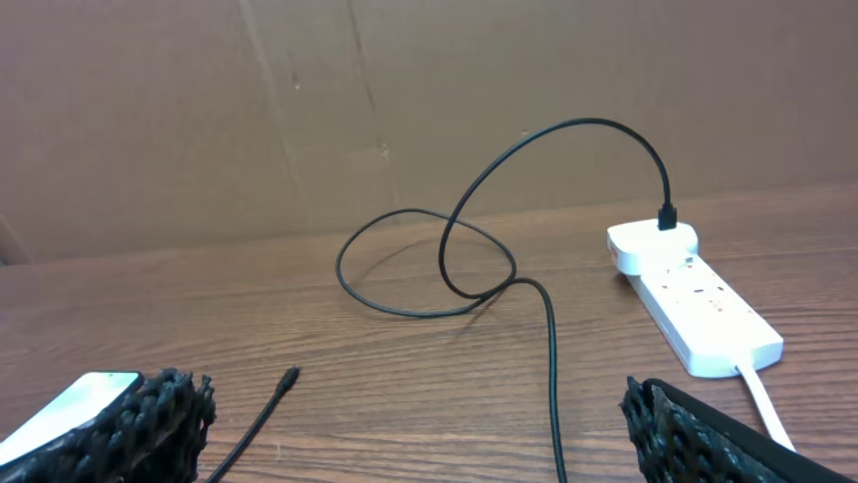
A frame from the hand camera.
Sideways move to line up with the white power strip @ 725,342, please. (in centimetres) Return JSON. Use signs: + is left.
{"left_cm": -20.9}

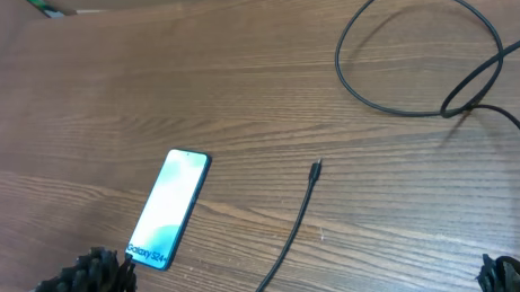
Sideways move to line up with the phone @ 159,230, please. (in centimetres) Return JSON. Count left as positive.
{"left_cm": 20.1}

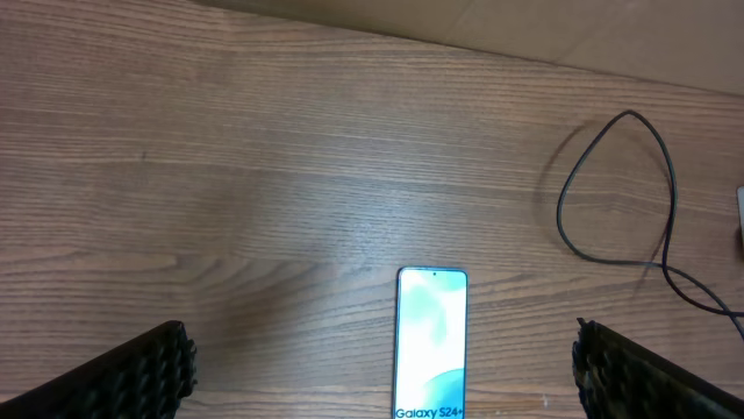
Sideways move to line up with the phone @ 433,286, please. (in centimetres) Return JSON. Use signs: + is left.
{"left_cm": -6.2}

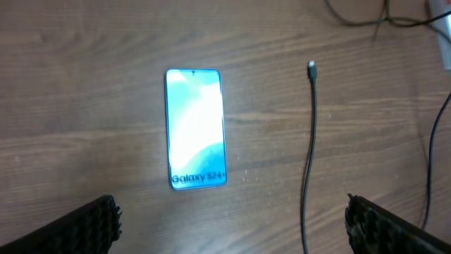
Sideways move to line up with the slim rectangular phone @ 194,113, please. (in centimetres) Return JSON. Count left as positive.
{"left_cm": 4.1}

